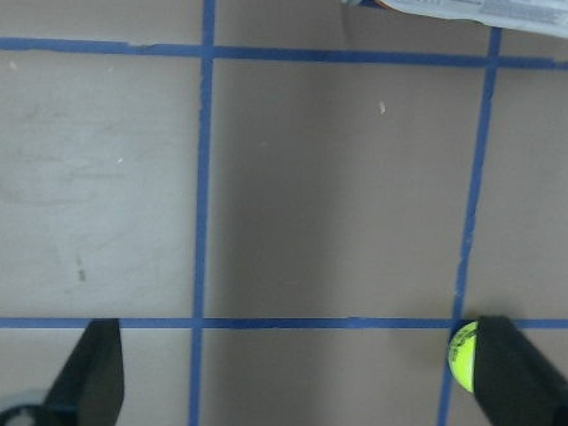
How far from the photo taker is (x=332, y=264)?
52.3 cm

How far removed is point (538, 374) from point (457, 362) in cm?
44.4

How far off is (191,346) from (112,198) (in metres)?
0.15

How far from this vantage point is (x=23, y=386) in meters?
0.51

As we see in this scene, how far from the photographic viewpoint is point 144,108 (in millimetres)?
475

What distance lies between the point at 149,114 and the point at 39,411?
40.1 centimetres

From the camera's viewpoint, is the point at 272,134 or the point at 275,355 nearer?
the point at 272,134

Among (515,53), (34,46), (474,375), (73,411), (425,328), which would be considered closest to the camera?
(73,411)

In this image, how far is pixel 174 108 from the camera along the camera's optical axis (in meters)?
0.48

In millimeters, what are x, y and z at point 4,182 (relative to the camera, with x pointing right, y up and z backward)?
(-233, 25, -471)

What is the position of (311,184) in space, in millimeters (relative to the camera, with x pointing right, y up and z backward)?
(24, 25, -507)

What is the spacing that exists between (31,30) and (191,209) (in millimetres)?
194

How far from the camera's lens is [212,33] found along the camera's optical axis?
0.47m

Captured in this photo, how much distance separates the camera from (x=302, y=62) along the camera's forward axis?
48.5 cm

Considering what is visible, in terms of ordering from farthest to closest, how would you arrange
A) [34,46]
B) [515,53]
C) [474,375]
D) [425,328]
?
[425,328] → [515,53] → [34,46] → [474,375]

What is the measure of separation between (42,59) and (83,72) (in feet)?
0.11

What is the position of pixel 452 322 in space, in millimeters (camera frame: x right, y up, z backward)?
(154, -100, -550)

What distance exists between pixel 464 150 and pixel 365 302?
0.527 ft

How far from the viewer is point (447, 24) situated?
49.8cm

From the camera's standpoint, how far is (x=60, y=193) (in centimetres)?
47.9

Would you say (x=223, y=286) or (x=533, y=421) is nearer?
(x=533, y=421)

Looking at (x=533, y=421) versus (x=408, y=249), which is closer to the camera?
(x=533, y=421)

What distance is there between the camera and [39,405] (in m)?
0.10
